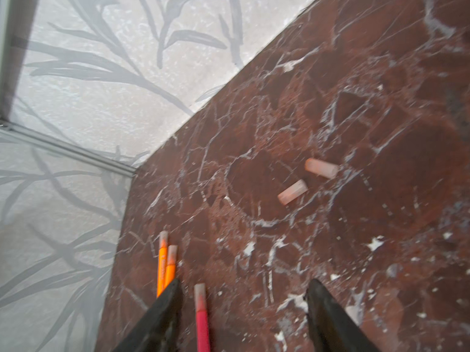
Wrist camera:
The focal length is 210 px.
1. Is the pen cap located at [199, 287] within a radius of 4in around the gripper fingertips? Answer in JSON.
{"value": false}
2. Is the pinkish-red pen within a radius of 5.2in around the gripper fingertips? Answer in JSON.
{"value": false}
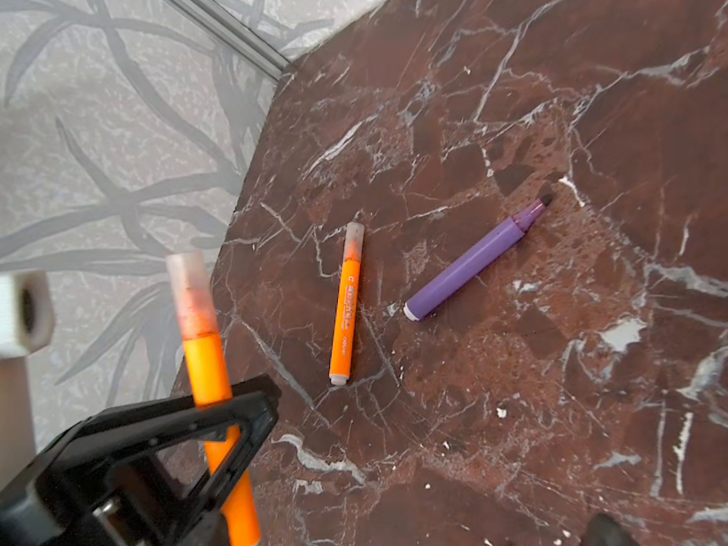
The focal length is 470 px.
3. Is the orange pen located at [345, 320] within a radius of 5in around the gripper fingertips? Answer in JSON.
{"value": false}
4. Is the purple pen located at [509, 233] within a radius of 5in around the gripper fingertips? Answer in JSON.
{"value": false}
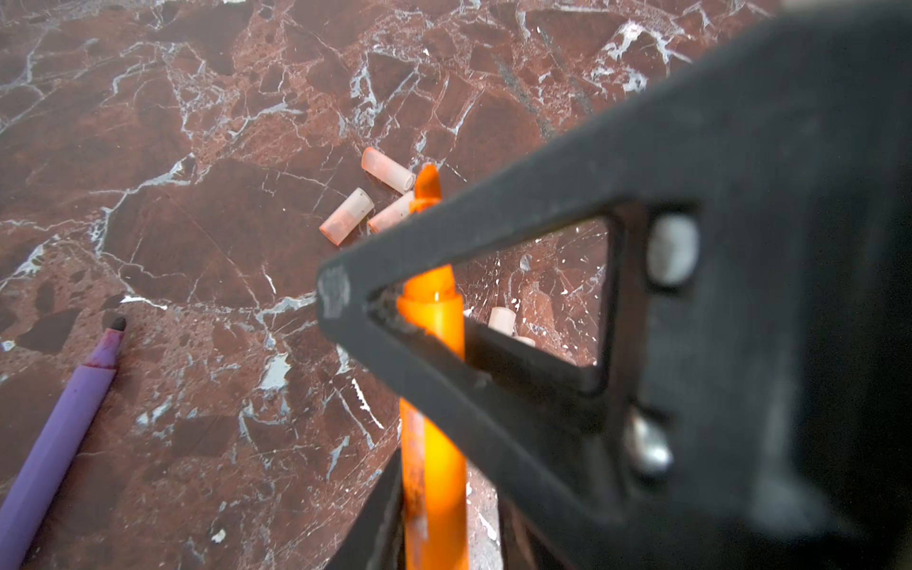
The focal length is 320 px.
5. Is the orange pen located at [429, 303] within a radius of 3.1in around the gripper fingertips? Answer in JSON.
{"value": true}
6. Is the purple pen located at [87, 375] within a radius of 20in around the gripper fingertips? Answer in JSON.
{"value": true}
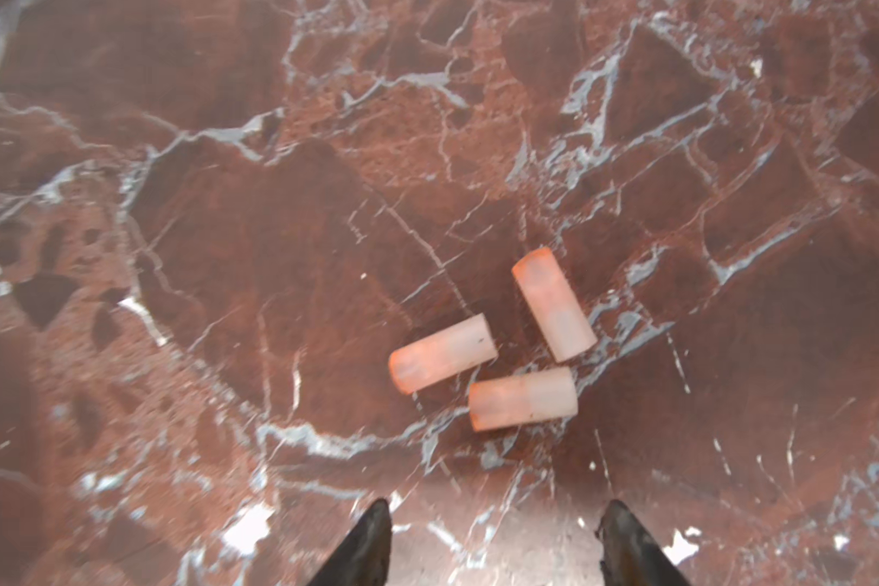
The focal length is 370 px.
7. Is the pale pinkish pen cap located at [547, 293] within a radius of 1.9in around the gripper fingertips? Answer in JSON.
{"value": false}
